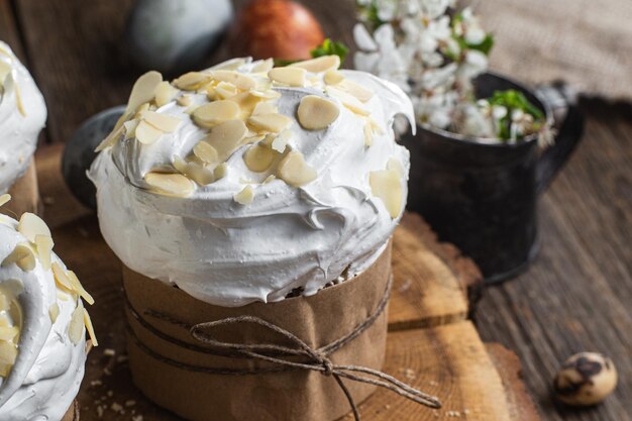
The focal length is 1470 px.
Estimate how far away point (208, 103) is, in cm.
59.0
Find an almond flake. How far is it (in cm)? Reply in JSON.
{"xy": [388, 190], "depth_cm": 58.1}
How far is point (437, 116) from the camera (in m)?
0.75
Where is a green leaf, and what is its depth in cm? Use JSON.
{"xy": [330, 49], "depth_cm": 67.4}
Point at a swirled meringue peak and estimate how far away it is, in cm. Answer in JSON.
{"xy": [252, 177], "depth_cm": 56.9}
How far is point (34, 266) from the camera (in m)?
0.54
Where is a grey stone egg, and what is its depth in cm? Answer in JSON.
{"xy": [87, 153], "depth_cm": 70.7}
